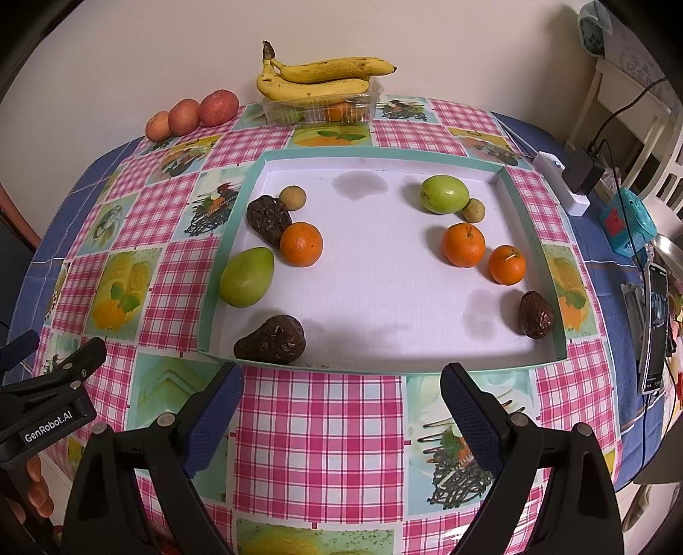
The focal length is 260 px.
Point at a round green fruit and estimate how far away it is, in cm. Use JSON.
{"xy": [444, 194], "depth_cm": 21.6}
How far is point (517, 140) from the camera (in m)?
0.34
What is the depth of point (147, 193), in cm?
30.3
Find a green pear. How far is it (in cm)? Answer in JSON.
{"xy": [246, 278], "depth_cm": 18.2}
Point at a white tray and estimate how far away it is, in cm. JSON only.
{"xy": [376, 350], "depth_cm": 18.9}
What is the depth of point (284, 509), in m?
0.14
